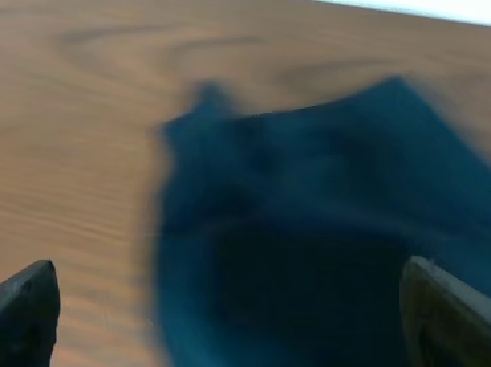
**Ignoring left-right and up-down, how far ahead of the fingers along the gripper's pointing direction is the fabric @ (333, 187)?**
211 millimeters

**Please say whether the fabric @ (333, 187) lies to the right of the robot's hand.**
yes

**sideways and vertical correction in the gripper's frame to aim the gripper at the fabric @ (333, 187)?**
right 81 millimeters, down 100 millimeters

